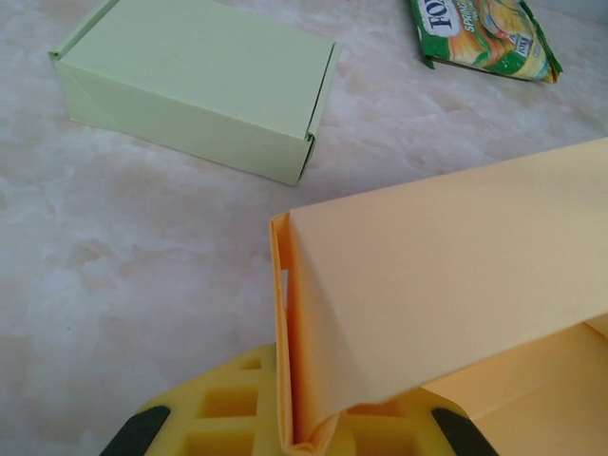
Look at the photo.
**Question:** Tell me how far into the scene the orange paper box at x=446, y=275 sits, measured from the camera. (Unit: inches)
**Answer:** Maybe 2.9 in.

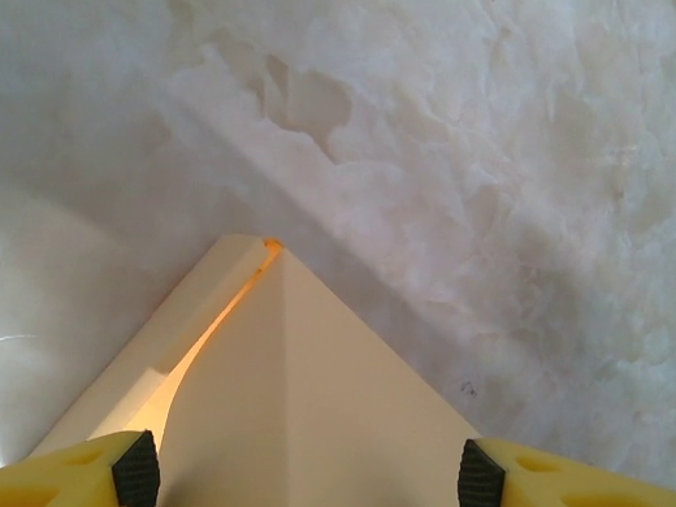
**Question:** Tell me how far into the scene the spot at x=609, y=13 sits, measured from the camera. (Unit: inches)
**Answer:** Maybe 11.2 in.

